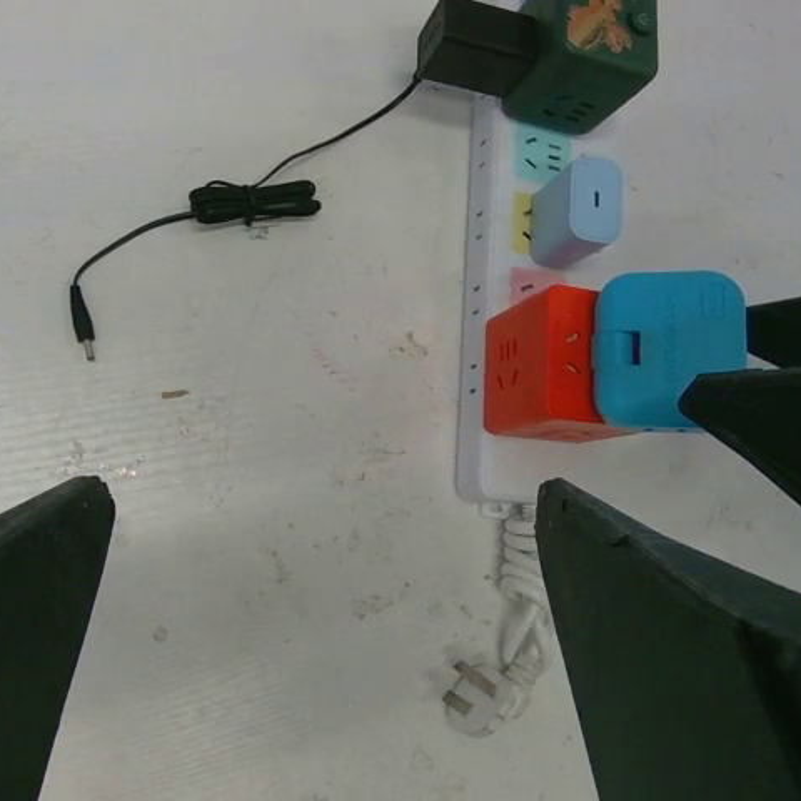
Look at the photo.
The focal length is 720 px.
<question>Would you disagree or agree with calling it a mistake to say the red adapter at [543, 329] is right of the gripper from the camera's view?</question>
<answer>disagree</answer>
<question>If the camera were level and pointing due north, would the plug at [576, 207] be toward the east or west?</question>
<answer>east</answer>
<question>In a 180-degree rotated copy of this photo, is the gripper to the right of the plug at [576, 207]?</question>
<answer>yes</answer>
